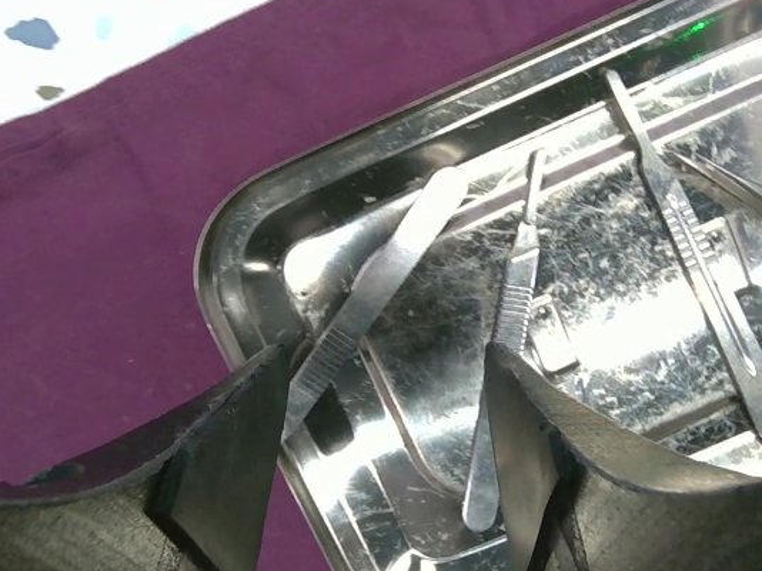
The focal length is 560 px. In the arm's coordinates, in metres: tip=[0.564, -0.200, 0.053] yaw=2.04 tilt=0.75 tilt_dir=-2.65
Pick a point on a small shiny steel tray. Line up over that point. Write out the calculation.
Small shiny steel tray: pixel (734, 67)
Going straight down, the gripper lands at: (394, 326)
Offset right in the image ≈ 0.104 m
Offset up in the image ≈ 0.082 m
Image right, in the arm's axes = (cos(yaw), sin(yaw)) = (cos(2.04), sin(2.04)) = (-0.452, 0.892)
Image up, in the arm's axes = (-sin(yaw), cos(yaw)) = (-0.892, -0.452)
Move = offset right × image right + offset up × image up = 0.104 × (-0.452, 0.892) + 0.082 × (-0.892, -0.452) = (-0.120, 0.056) m
New position = tip + move = (0.564, -0.200) + (-0.120, 0.056) = (0.444, -0.144) m
Length of the move = √((-0.120)² + 0.056²) = 0.132 m
Lined up to begin with (within 0.02 m)? 0.132 ≥ 0.02, so no
